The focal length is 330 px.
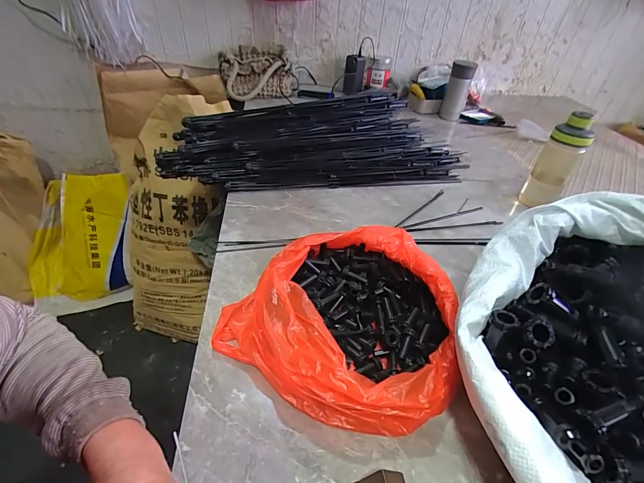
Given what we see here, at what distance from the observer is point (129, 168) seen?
1.554 meters

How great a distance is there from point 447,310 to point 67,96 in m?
1.710

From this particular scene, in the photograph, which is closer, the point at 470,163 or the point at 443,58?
the point at 470,163

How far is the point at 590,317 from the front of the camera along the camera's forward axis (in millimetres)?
311

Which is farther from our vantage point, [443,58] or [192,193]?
[443,58]

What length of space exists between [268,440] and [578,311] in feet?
1.071

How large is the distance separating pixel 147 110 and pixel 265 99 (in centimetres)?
48.3

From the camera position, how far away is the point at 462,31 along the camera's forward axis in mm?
1220

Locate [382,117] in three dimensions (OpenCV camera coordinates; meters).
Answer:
(0.163, -0.334, 0.891)

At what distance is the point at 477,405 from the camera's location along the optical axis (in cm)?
28.8

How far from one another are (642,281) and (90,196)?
1615 millimetres

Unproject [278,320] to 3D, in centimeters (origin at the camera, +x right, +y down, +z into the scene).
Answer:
(-4.9, 8.9, 37.1)

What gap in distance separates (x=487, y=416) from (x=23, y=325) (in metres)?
0.441

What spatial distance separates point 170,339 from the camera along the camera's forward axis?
4.375 feet

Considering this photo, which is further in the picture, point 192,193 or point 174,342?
point 174,342

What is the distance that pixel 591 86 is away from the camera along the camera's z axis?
56.28 inches

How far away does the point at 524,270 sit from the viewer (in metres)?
0.356

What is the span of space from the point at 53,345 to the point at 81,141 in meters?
1.526

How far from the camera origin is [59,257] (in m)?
1.458

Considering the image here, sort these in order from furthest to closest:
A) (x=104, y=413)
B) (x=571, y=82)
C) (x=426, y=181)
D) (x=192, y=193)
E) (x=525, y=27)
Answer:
(x=571, y=82) → (x=525, y=27) → (x=192, y=193) → (x=426, y=181) → (x=104, y=413)

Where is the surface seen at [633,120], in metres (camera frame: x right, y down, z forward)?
(1.513, -0.586, 1.607)

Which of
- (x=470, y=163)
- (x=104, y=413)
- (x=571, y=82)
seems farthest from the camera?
(x=571, y=82)

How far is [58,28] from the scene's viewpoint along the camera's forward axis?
1.214 m
